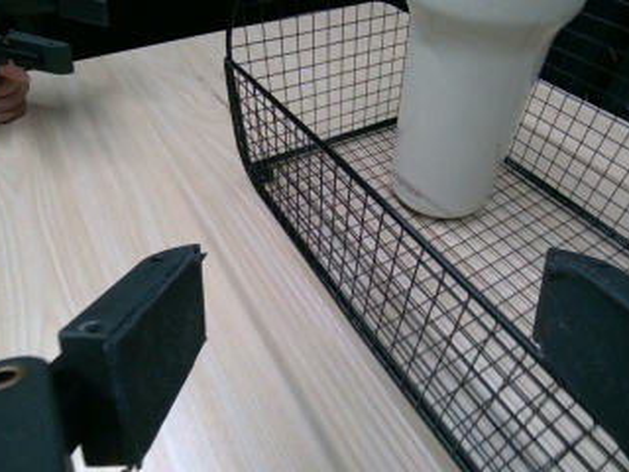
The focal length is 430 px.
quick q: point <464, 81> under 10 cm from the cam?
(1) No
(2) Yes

1

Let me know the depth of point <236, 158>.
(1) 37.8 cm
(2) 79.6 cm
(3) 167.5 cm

1

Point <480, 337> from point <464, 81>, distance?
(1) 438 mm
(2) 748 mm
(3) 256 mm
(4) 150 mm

4

